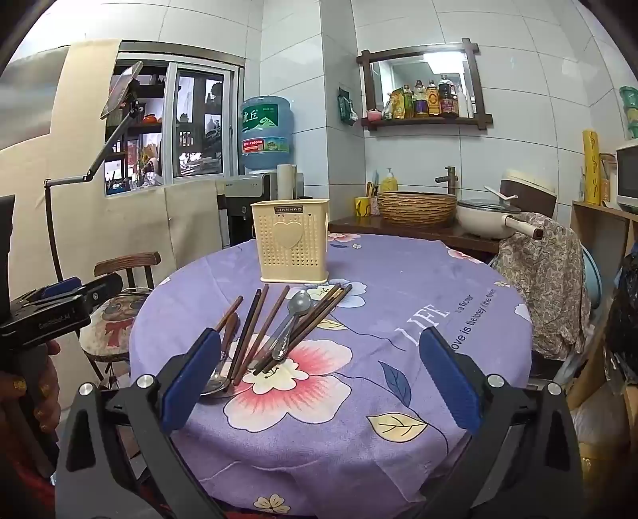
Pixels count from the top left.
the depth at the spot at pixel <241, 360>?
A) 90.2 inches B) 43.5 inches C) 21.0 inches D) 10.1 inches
D) 10.1 inches
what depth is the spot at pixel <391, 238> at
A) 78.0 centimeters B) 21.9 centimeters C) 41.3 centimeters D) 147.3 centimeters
A) 78.0 centimeters
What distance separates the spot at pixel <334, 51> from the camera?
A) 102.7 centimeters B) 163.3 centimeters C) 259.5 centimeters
A) 102.7 centimeters
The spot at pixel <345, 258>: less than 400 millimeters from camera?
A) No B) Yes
A) No
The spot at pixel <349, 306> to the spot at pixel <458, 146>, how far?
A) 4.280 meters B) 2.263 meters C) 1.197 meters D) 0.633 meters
C) 1.197 meters
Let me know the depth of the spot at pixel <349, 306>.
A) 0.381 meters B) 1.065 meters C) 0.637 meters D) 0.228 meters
A) 0.381 meters
